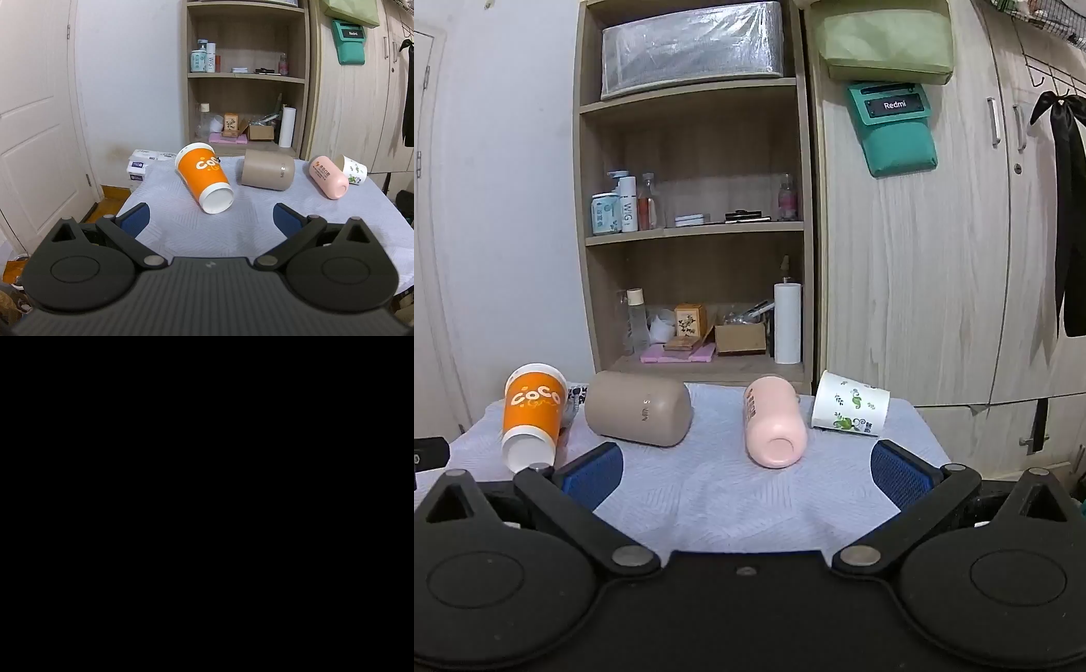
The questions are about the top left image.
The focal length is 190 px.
For a 4 cm opening, is the orange cup at (x=205, y=177) narrow enough?
(1) Yes (2) No
2
If you stretched a string from the orange cup at (x=205, y=177) straight to the desk at (x=181, y=232), how long would it be?
(1) 19.8 cm (2) 9.9 cm
2
Depth estimate for the desk at (x=181, y=232), please.
(1) 27.8 cm (2) 13.0 cm (3) 19.0 cm
1
